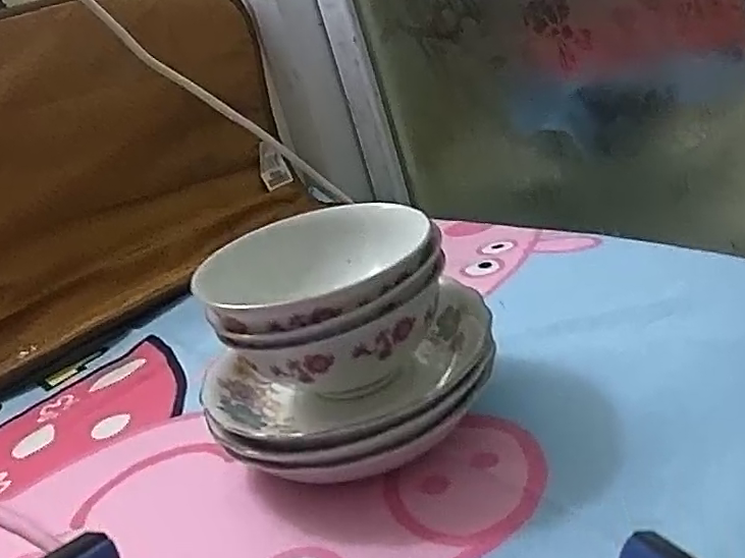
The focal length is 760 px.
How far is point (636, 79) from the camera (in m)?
0.50
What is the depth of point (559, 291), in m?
0.37
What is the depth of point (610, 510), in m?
0.23
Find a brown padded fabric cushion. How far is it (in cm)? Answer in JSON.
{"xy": [50, 189], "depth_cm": 57.0}
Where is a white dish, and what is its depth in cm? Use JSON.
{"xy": [311, 267], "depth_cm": 30.8}
